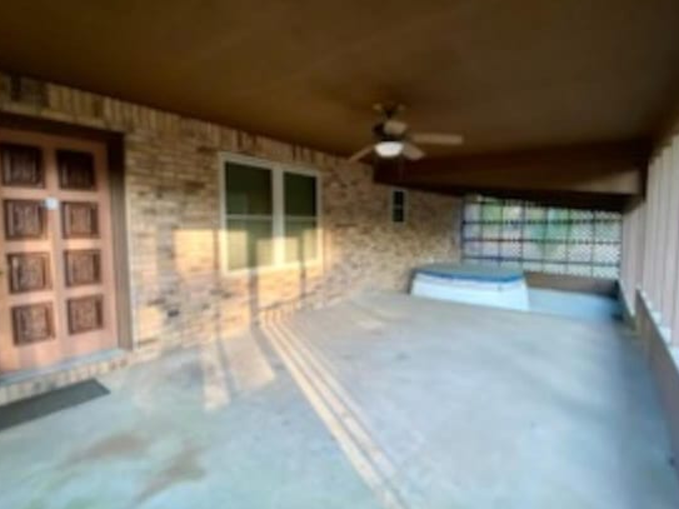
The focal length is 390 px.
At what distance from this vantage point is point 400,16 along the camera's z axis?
1991 mm

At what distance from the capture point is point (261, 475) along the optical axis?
2.06 m

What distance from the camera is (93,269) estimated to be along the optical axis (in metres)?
3.55

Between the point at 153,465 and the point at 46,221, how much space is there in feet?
7.32

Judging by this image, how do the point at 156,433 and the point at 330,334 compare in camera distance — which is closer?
the point at 156,433

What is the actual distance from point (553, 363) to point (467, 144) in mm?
2788

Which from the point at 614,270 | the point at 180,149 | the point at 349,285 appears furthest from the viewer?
the point at 614,270

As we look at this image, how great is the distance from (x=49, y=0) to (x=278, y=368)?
9.53 ft

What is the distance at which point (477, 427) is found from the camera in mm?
2513

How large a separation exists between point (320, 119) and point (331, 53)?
159cm

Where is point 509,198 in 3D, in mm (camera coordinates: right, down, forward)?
(4373, -1444, 9930)

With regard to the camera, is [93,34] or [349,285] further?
[349,285]

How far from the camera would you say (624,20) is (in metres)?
1.94

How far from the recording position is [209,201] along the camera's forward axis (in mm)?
4302

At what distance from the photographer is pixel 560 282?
9.25 metres

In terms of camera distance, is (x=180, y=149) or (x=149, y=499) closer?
(x=149, y=499)

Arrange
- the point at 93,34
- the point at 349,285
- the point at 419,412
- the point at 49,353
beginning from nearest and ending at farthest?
the point at 93,34 < the point at 419,412 < the point at 49,353 < the point at 349,285

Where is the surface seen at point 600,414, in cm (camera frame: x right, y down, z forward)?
(180, 110, 265)

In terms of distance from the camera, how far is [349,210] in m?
6.47

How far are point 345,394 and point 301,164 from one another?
342 cm

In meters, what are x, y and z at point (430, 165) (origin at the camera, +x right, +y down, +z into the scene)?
(1.46, -1.41, 6.18)

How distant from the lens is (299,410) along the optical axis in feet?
9.05

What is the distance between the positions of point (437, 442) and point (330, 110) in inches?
114
